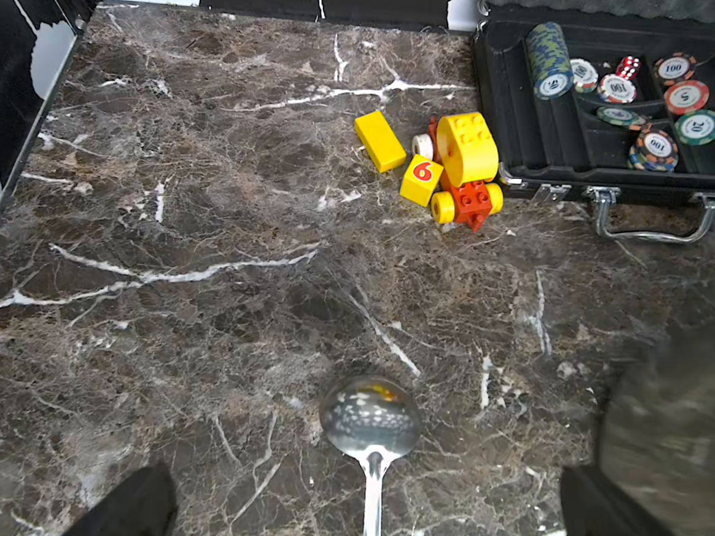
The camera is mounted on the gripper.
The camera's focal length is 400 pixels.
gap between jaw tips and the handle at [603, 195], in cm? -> Around 36.5cm, I'd say.
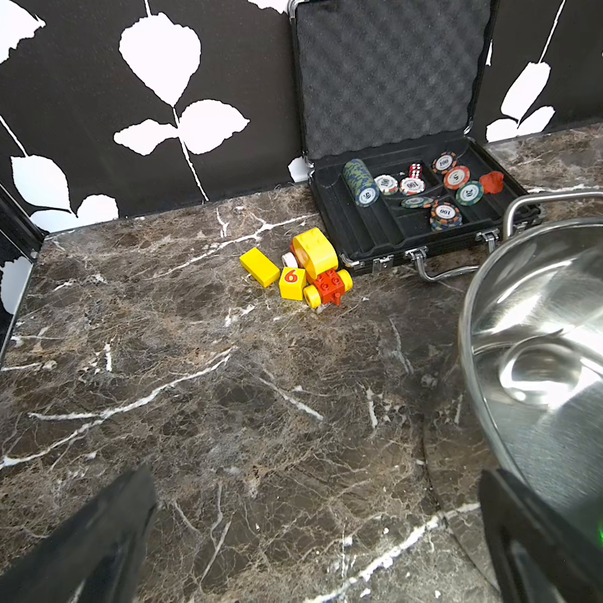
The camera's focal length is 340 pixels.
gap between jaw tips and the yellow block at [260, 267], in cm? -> Around 39.0cm, I'd say.
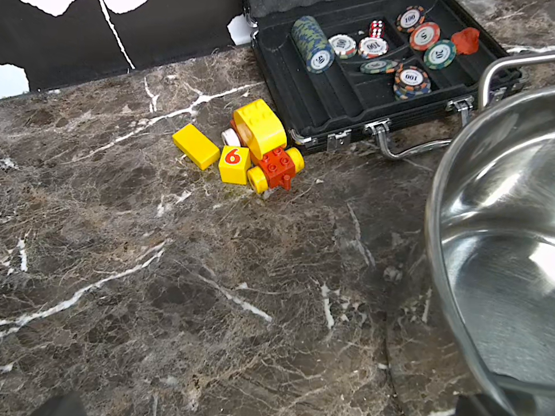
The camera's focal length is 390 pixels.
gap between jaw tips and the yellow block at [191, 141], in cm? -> Around 39.3cm, I'd say.
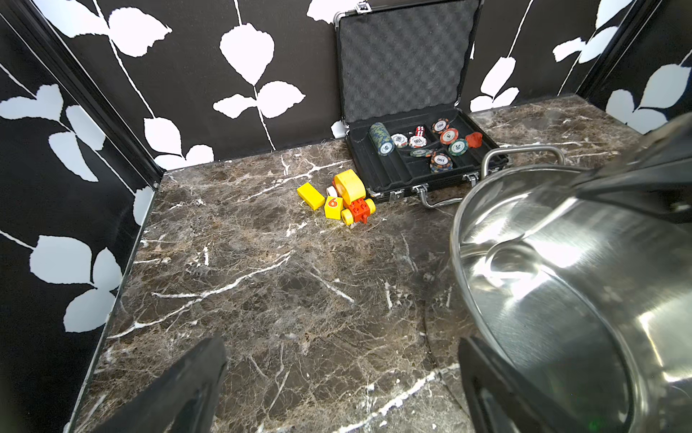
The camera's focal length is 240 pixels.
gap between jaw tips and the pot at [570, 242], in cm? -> Around 38.0cm, I'd say.
